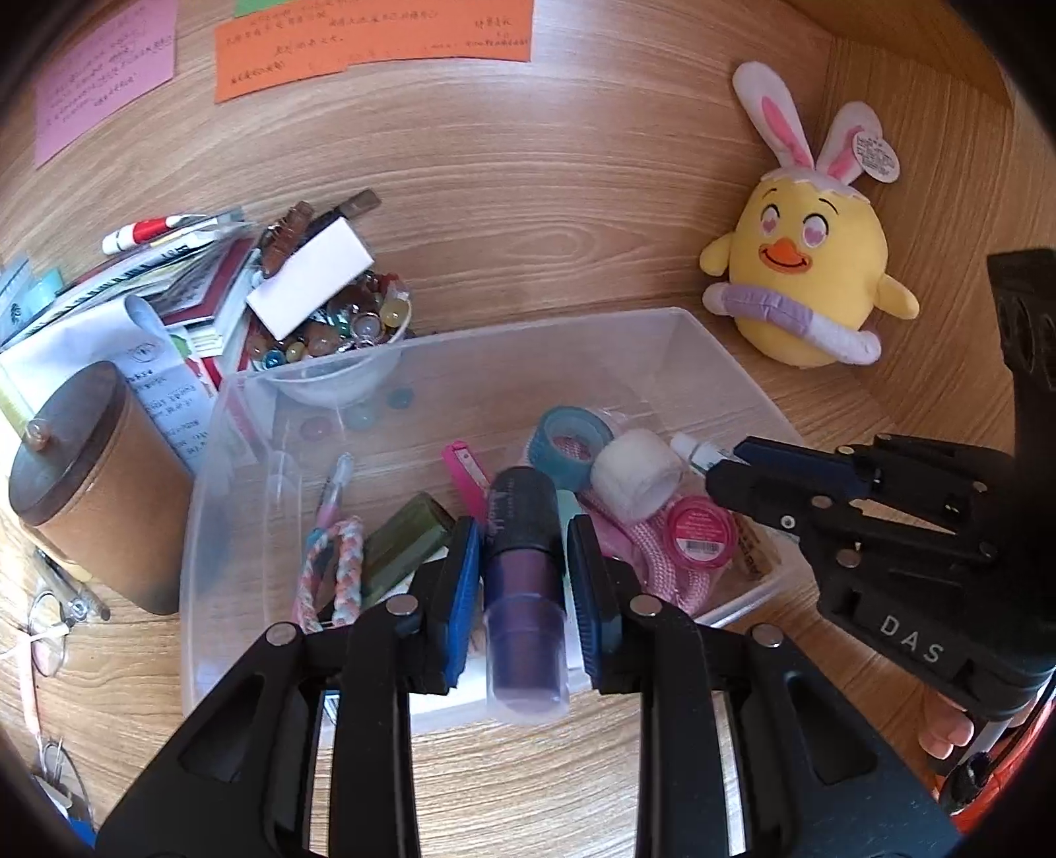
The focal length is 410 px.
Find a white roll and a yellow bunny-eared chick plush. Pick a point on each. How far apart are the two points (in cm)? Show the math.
White roll: at (635, 474), depth ≈ 15.6 cm
Yellow bunny-eared chick plush: at (804, 257), depth ≈ 23.7 cm
Difference across the image ≈ 22.5 cm
Depth difference = 23.7 - 15.6 = 8.1 cm
Straight-line distance = √(difference across the image² + depth difference²) = √(22.5² + 8.1²) = 23.9 cm
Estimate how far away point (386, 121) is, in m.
0.19
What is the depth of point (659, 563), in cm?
15.9
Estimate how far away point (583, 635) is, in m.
0.08
